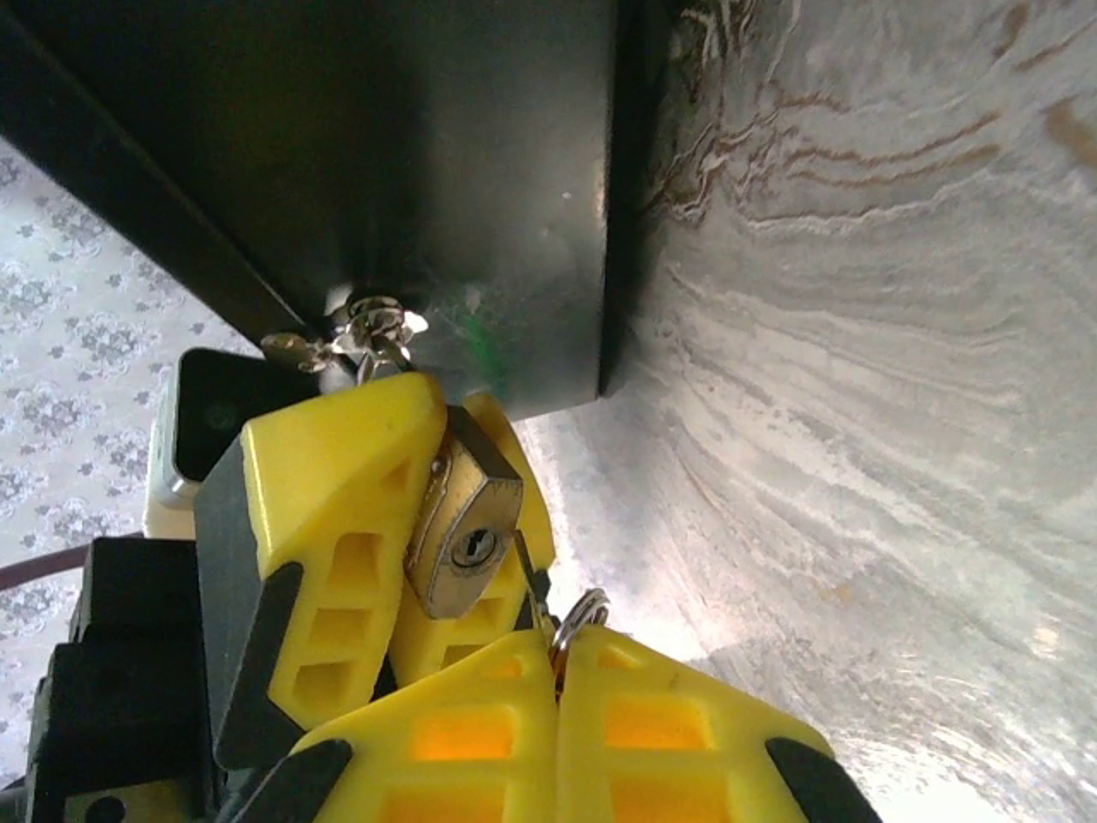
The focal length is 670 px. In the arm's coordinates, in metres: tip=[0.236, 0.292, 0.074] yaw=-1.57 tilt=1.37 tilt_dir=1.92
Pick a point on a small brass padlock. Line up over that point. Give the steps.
Small brass padlock: at (460, 523)
Going straight down, the gripper lands at: (928, 578)
Offset right in the image ≈ -0.026 m
Offset up in the image ≈ 0.001 m
Image right, in the arm's axes = (cos(yaw), sin(yaw)) = (cos(-1.57), sin(-1.57)) = (0.001, -1.000)
Image up, in the arm's axes = (-sin(yaw), cos(yaw)) = (1.000, 0.001)
Move = offset right × image right + offset up × image up = -0.026 × (0.001, -1.000) + 0.001 × (1.000, 0.001) = (0.001, 0.026) m
Goal = tip + move = (0.236, 0.292) + (0.001, 0.026) = (0.237, 0.318) m
Length of the move = √(0.001² + 0.026²) = 0.026 m
Lined up already (within 0.02 m)? 0.026 ≥ 0.02, so no
